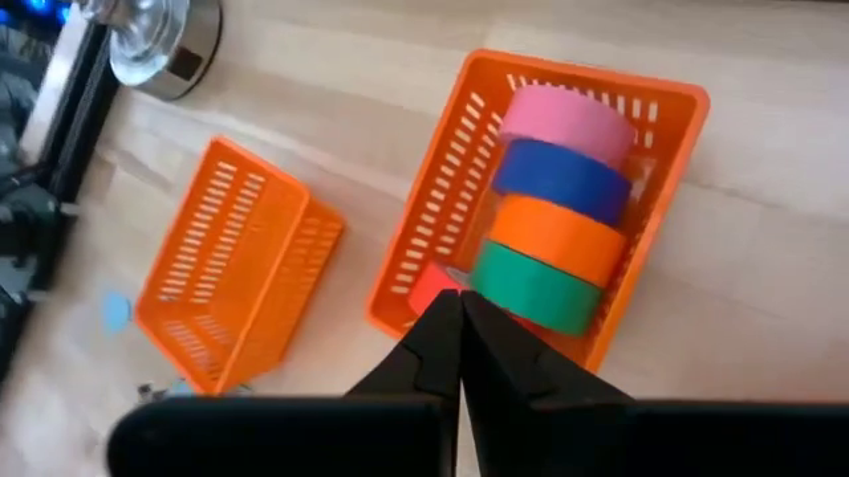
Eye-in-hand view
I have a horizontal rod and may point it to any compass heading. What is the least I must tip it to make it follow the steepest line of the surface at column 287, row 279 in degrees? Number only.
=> 79
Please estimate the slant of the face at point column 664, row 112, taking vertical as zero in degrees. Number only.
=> 9
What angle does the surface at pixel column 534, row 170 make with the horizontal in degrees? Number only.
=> 8
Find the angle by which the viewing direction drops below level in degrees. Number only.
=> 62
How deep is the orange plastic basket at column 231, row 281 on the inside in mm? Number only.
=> 54
